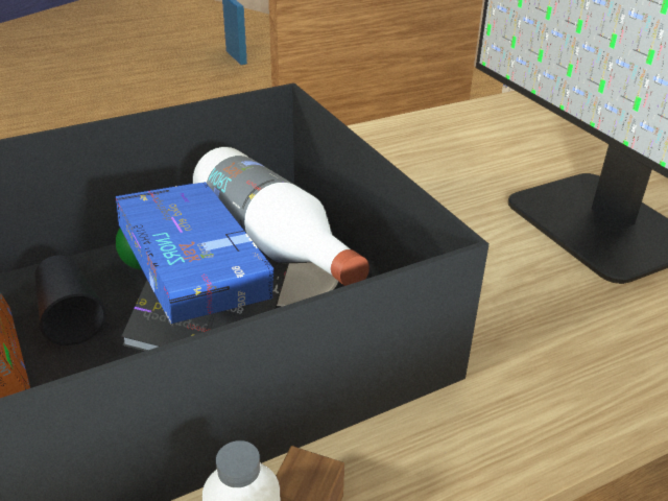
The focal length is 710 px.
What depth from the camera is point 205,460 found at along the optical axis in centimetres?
60.2

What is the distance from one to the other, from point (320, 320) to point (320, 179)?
36.0 centimetres

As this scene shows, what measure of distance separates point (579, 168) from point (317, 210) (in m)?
0.563

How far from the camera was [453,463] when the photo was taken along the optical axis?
2.112 ft

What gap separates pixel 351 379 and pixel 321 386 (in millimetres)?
30

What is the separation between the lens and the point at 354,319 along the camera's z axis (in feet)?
1.959

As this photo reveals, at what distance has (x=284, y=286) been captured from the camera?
2.741 ft

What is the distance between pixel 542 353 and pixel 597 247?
21.4 centimetres

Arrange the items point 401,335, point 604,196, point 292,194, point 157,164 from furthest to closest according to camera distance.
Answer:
point 604,196 → point 157,164 → point 292,194 → point 401,335

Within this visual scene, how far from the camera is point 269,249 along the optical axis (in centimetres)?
70.1

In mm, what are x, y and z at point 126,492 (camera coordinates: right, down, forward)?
(-168, 196, 576)

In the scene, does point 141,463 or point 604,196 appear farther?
point 604,196

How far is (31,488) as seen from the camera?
0.525 metres

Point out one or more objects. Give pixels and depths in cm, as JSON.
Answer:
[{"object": "bottle", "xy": [278, 214], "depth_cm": 68.7}, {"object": "box", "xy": [193, 252], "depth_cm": 66.1}]

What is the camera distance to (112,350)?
0.751 metres

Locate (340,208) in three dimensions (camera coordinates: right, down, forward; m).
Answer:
(0.008, -0.052, 0.876)

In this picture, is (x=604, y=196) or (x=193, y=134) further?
(x=604, y=196)

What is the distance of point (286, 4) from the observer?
8.129 feet
